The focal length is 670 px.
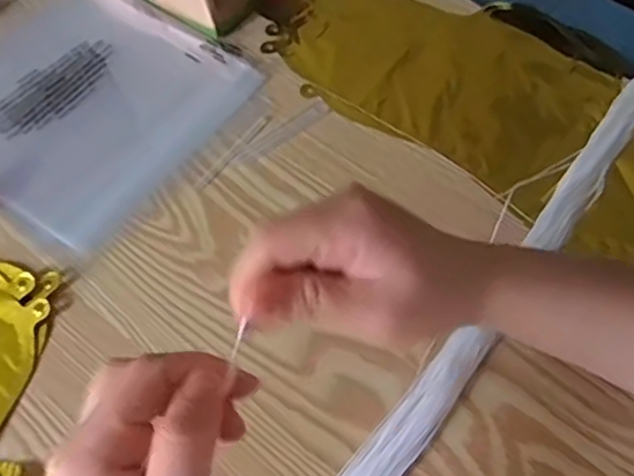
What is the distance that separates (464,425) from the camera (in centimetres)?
40.2

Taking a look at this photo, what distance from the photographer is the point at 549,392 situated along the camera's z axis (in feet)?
1.331

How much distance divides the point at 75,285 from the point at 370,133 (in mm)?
240

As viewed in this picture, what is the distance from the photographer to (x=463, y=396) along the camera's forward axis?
0.410 metres

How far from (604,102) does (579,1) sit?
15.8 centimetres

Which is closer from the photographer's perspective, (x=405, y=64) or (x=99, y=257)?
(x=99, y=257)

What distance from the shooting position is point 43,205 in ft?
1.711

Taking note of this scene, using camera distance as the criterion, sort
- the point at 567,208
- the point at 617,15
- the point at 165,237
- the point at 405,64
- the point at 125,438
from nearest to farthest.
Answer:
the point at 125,438, the point at 567,208, the point at 165,237, the point at 405,64, the point at 617,15

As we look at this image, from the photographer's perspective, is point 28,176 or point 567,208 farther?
point 28,176

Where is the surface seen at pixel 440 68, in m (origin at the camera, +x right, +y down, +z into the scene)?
(0.102, -0.139, 0.543)

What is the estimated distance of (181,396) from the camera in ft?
0.753

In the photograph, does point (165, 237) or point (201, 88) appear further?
point (201, 88)

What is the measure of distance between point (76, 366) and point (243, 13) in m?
0.323

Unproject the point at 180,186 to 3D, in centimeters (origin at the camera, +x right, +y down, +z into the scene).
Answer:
(-10.1, -3.9, 51.7)

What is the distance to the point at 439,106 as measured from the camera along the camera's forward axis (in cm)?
52.5

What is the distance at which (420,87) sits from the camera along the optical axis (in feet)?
1.764

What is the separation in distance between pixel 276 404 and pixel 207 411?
19.8 cm

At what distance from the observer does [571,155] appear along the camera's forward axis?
48.0 cm

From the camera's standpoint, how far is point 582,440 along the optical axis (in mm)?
389

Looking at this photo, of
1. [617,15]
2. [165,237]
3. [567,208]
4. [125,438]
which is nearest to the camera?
[125,438]

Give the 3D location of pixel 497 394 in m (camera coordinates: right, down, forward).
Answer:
(0.112, 0.097, 0.408)

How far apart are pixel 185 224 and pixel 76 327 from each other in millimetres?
101

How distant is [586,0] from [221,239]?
0.421 meters
